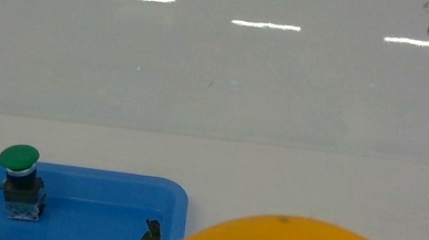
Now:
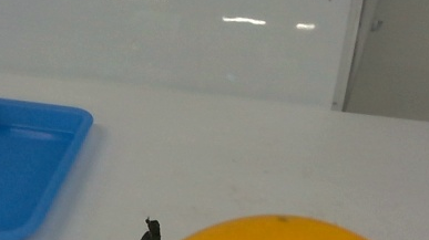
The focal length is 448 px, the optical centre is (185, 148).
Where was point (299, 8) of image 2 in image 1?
[413, 45]
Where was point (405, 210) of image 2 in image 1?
out of view
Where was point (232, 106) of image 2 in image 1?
[332, 163]
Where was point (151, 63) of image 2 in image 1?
[231, 108]
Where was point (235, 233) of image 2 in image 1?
on the gripper
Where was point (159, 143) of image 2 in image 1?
hidden
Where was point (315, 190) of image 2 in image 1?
out of view
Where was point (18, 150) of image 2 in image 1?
[96, 239]
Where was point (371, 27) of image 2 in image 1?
out of view
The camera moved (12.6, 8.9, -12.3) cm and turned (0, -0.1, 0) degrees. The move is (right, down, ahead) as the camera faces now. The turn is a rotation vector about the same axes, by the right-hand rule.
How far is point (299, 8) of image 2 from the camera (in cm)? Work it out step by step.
In image 1: (413, 45)
Lens distortion: small
Without the rotation = (413, 45) rotated by (0, 0.1, 0) degrees = (414, 45)
Parallax in x = 414 - 299 = 115 px
Pixels from centre = 414 - 185 = 229 px
Depth = (focal length * move right - pixels from centre * move ahead) / parallax = (448 * 12.6 - 229 * (-12.3)) / 115 = (5644.8 - (-2816.7)) / 115 = 8461.5 / 115 = 73.6 cm
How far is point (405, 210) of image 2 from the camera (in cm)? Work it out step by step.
In image 1: out of view, so can't triangulate
Depth by eye ~ 55.6 cm
